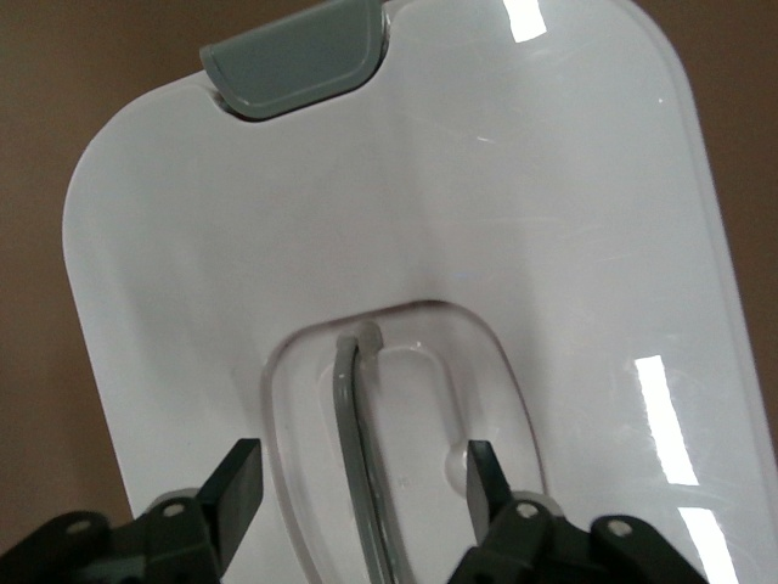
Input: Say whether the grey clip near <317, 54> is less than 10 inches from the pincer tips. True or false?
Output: True
